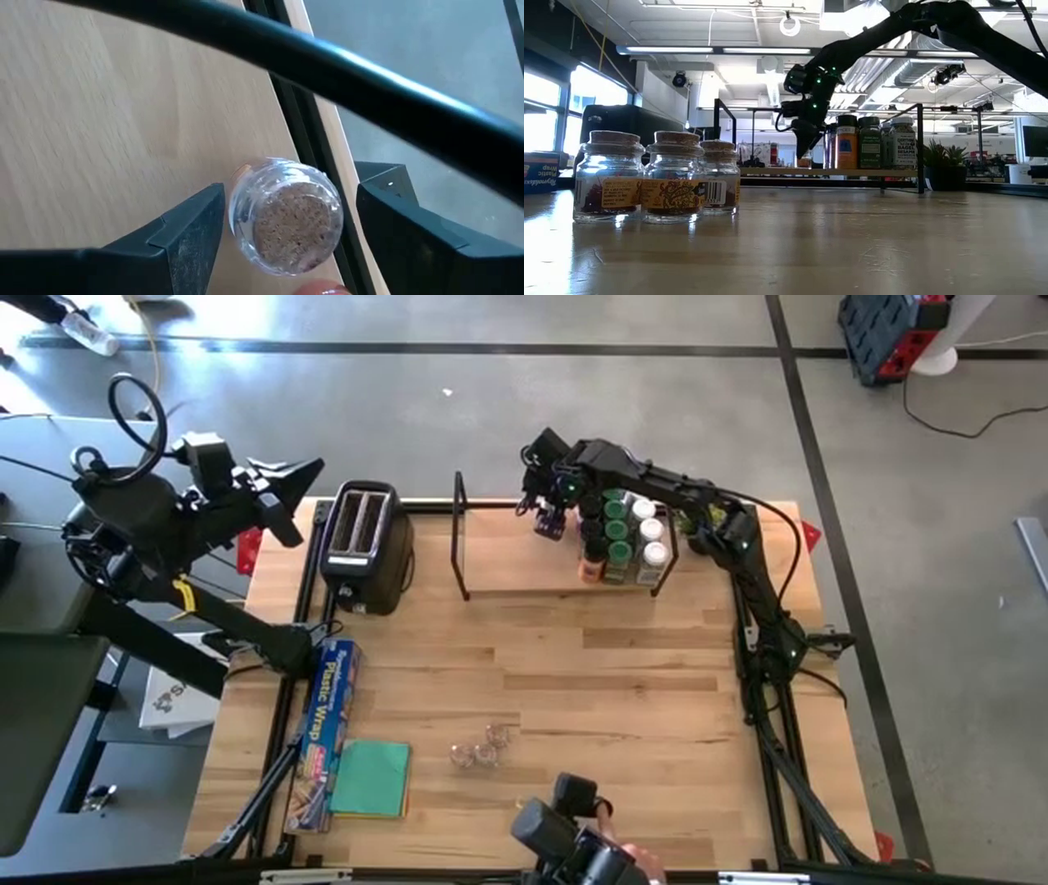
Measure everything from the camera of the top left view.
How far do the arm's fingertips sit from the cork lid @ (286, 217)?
0.6 inches
